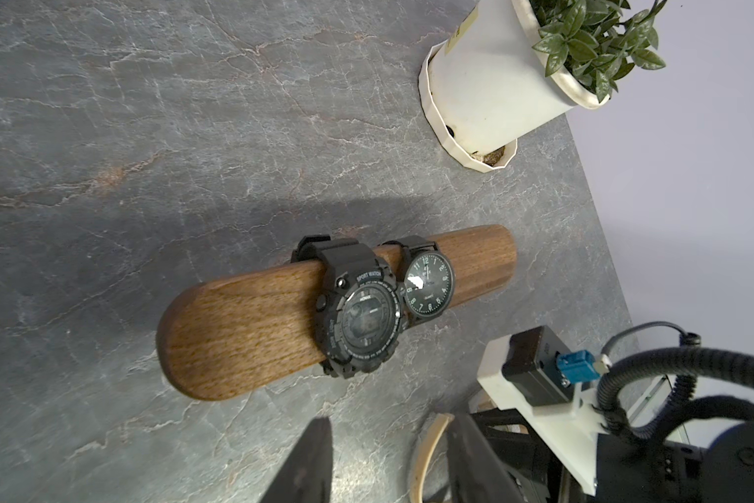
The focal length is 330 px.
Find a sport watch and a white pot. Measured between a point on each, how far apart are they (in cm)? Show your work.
Sport watch: at (357, 327), depth ≈ 16.9 cm
White pot: at (493, 95), depth ≈ 33.7 cm
Difference across the image ≈ 21.9 cm
Depth difference = 33.7 - 16.9 = 16.8 cm
Total distance = √(difference across the image² + depth difference²) = √(21.9² + 16.8²) = 27.6 cm
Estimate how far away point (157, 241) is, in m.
0.212
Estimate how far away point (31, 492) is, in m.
0.159
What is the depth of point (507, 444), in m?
0.232
